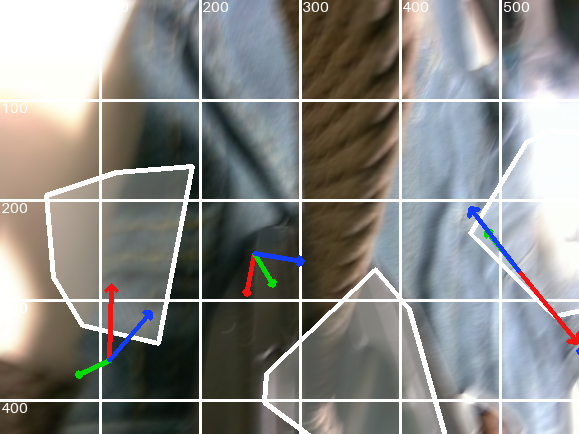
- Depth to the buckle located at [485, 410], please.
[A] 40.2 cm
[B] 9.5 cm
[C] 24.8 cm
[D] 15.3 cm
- D
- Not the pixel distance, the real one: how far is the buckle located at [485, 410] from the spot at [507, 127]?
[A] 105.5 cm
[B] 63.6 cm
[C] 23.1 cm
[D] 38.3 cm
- C
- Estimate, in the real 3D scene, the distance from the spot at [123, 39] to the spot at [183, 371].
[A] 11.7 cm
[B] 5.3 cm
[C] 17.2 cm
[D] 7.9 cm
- D
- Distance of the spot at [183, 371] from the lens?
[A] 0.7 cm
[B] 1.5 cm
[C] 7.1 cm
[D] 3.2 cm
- C
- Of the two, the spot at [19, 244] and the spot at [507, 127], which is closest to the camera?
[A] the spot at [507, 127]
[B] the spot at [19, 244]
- B
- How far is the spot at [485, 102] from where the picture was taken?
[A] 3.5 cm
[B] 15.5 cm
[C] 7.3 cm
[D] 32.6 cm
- D
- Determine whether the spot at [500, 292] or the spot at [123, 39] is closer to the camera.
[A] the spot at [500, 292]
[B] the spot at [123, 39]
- B
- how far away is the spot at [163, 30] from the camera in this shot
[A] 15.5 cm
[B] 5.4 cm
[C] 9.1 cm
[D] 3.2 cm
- C
